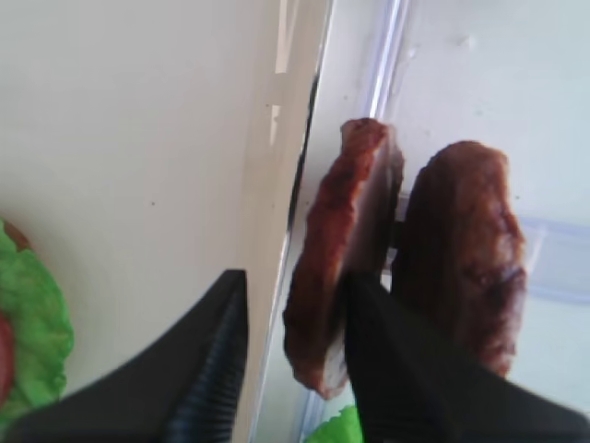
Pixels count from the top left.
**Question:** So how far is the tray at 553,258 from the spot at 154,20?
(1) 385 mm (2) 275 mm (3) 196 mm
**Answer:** 3

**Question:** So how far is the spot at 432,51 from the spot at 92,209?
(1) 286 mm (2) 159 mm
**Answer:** 2

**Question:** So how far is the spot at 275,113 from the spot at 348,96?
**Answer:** 31 mm

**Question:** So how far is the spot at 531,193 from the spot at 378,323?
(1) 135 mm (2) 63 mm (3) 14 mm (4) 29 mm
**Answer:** 1

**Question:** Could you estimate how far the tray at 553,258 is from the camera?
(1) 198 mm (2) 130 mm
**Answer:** 1

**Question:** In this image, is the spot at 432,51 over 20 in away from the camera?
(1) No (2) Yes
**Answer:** 1

